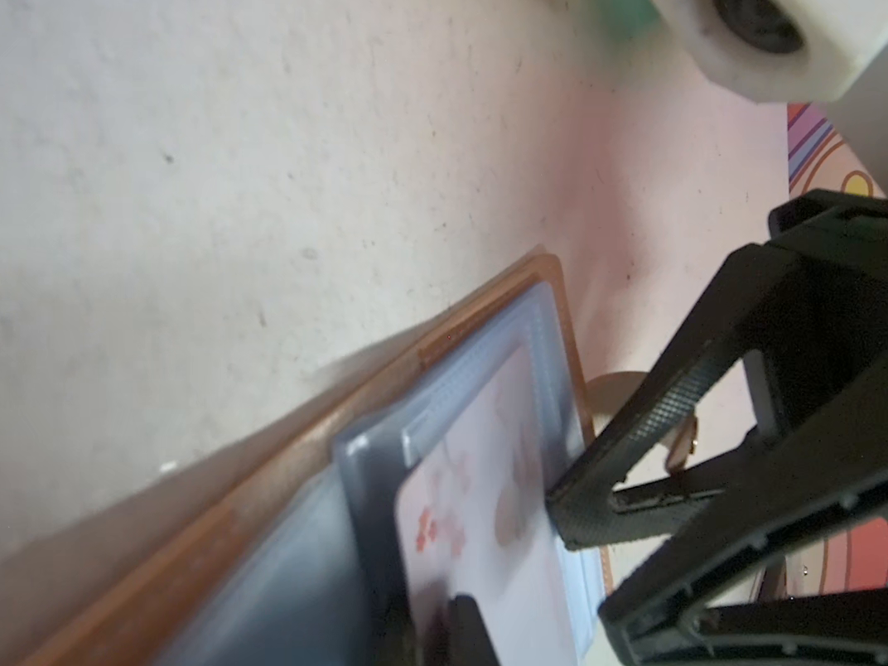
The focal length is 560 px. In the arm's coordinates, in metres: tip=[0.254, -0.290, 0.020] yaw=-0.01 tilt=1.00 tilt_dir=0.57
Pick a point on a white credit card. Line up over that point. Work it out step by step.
White credit card: at (489, 539)
Going straight down, the gripper lands at: (395, 616)
Error right in the picture ≈ 0.026 m
Error up in the picture ≈ 0.006 m
Picture right, in the arm's axes = (cos(yaw), sin(yaw)) = (cos(-0.01), sin(-0.01)) = (1.000, -0.010)
Picture up, in the arm's axes = (-sin(yaw), cos(yaw)) = (0.010, 1.000)
Move = error right × picture right + error up × picture up = 0.026 × (1.000, -0.010) + 0.006 × (0.010, 1.000) = (0.026, 0.006) m
Goal = tip + move = (0.254, -0.290) + (0.026, 0.006) = (0.280, -0.284) m
Length of the move = √(0.026² + 0.006²) = 0.027 m
Lined up already (within 0.02 m)? 0.027 ≥ 0.02, so no
